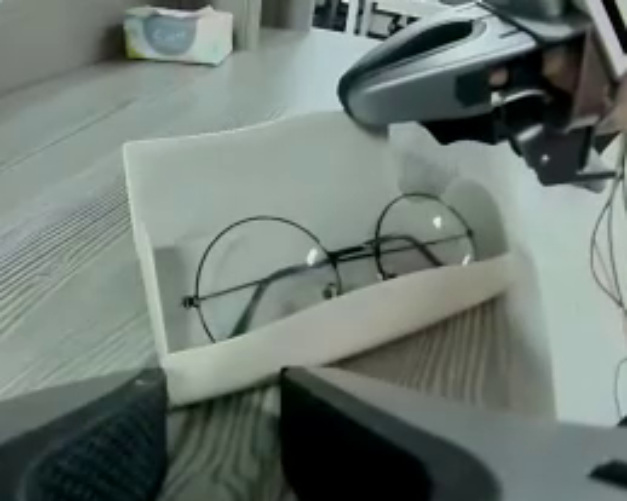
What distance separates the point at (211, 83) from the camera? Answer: Somewhere near 0.336 m.
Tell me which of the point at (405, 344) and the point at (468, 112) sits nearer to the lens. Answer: It looks like the point at (405, 344) is nearer.
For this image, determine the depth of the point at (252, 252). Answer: I'd say 0.153 m.
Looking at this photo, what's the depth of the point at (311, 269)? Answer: 0.159 m or so.
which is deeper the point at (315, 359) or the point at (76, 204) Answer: The point at (76, 204), by depth.
